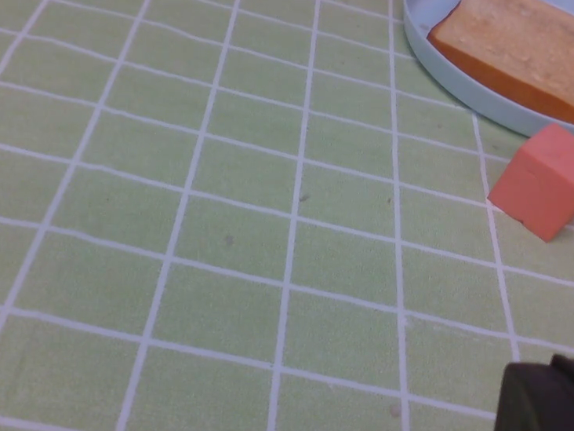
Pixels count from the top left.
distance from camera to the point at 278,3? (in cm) 42.5 centimetres or so.
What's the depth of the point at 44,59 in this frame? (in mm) Around 333 millimetres.
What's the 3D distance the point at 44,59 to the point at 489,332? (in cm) Somewhere around 23.4 centimetres.
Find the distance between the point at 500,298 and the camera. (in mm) Approximately 300 millimetres.
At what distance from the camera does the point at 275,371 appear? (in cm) It's about 24.6 centimetres away.
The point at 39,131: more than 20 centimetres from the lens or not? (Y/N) Y
